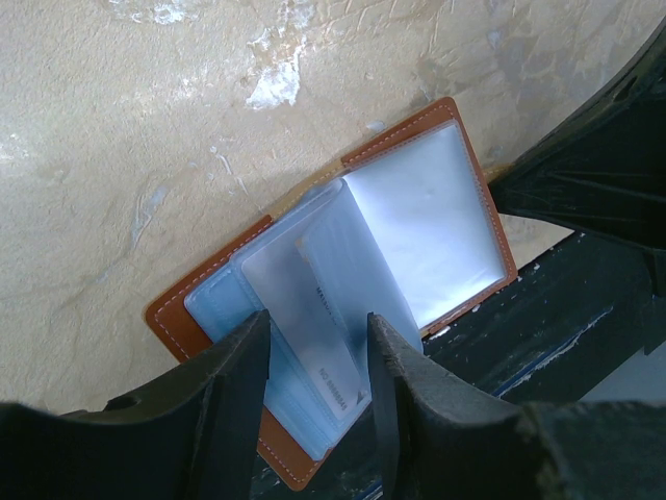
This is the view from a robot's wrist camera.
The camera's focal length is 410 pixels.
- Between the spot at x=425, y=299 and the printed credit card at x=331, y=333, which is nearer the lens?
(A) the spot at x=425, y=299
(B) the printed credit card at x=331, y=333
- (B) the printed credit card at x=331, y=333
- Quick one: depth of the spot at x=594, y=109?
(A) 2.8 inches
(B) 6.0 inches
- (B) 6.0 inches
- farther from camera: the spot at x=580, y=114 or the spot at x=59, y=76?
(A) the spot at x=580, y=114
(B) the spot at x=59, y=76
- (A) the spot at x=580, y=114
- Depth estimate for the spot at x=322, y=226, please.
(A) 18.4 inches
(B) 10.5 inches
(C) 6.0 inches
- (C) 6.0 inches
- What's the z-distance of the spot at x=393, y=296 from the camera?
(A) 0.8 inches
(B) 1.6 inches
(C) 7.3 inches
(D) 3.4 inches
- (C) 7.3 inches
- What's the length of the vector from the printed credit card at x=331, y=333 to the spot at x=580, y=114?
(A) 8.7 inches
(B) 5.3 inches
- (B) 5.3 inches
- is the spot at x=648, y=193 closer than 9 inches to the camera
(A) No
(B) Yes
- (B) Yes
